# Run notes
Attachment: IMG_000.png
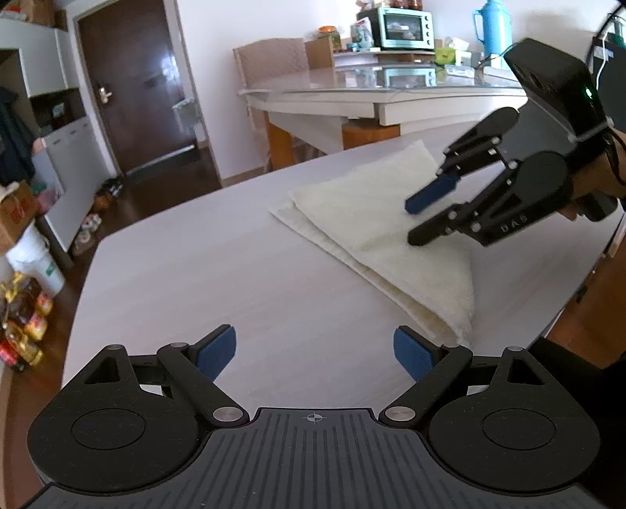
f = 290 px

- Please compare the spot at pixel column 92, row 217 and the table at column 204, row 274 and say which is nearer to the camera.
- The table at column 204, row 274.
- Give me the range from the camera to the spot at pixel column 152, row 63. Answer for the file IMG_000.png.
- Approx. 7.4 ft.
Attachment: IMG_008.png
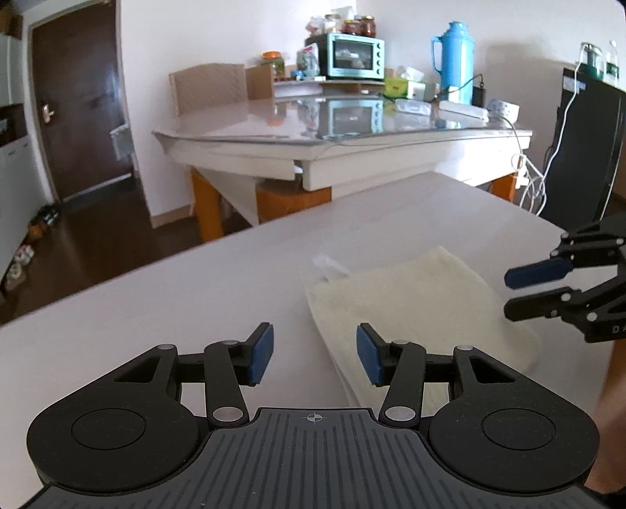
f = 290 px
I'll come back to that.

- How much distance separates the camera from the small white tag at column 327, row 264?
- Approx. 0.9 ft.
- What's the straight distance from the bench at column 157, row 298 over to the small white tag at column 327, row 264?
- Approx. 0.6 ft.
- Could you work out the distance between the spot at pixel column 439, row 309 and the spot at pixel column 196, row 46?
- Approx. 5.9 ft.
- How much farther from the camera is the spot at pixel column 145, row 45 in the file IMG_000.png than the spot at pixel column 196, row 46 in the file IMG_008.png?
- 2.8 ft.
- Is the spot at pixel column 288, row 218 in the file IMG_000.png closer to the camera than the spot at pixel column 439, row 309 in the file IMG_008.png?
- No.
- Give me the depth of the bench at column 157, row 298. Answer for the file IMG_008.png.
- Approx. 0.8 ft.
